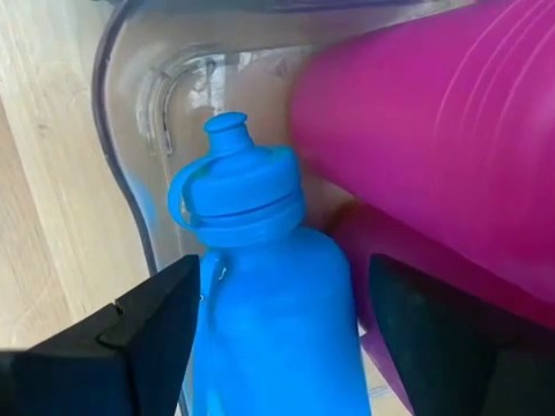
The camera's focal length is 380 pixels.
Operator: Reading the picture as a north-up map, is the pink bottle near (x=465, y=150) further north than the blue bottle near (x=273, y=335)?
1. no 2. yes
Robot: 2.
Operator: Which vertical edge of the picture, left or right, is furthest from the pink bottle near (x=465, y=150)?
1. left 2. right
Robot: 1.
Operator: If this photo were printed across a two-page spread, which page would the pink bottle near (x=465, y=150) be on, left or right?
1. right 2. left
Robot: 1.
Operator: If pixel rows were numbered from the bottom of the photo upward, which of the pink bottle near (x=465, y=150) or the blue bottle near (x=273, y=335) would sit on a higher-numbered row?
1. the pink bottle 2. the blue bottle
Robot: 1.
